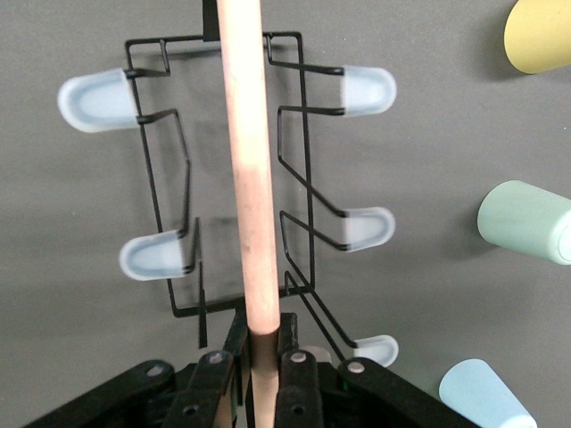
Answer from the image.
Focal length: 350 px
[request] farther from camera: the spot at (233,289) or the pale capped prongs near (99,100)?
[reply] the spot at (233,289)
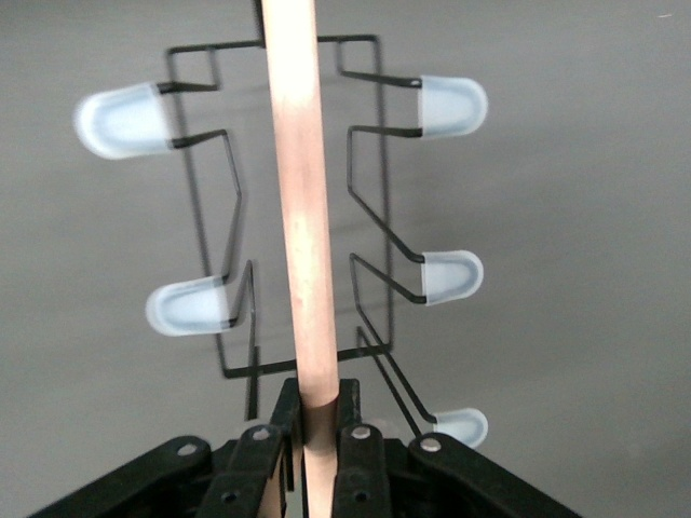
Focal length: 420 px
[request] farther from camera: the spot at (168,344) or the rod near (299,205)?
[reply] the spot at (168,344)
